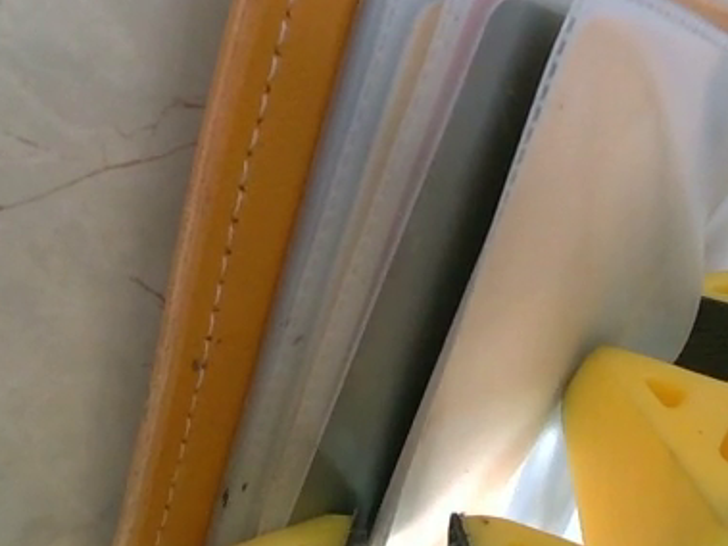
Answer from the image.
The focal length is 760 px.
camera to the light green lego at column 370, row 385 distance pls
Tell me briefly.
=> I don't see the light green lego anywhere in the frame.
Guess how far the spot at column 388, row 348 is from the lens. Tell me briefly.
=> Maybe 8.5 cm.
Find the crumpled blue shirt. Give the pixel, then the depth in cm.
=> I don't see any crumpled blue shirt in this image.
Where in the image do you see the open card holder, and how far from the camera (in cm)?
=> column 260, row 93, 6.2 cm
